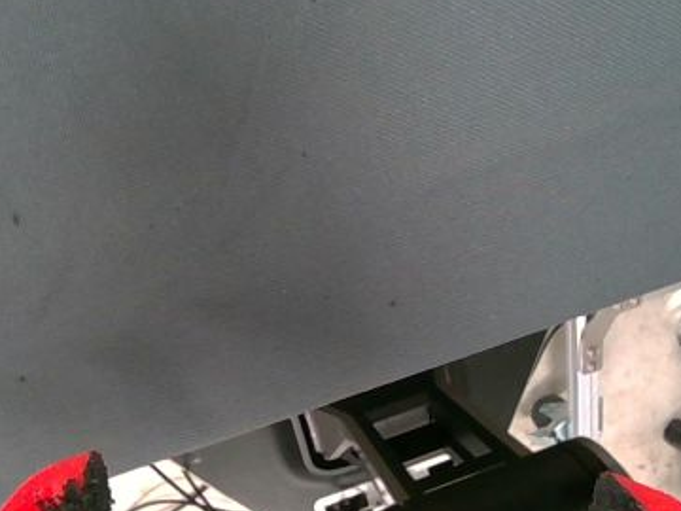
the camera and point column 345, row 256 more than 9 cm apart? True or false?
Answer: true
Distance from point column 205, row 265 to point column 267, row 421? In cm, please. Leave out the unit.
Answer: 5.2
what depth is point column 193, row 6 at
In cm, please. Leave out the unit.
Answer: 16.7
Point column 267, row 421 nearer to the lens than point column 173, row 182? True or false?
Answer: false
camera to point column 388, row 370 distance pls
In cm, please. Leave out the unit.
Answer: 21.5
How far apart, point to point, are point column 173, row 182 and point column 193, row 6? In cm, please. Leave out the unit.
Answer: 4.1
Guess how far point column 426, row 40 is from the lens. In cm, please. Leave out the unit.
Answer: 18.5
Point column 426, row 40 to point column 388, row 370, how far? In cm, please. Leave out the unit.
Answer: 9.1
